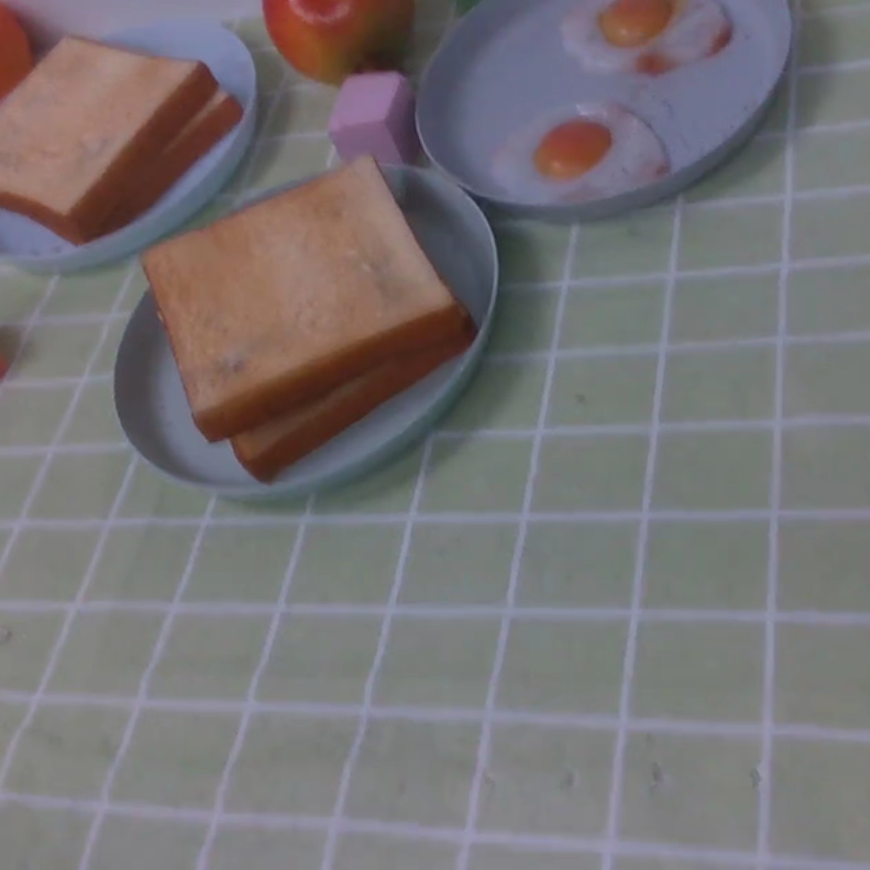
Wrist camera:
I'm curious, is the toast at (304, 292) narrower than 300 mm?
yes
Without touching the camera, which way should the toast be moved sideways so that it's centred horizontally in the frame?
right
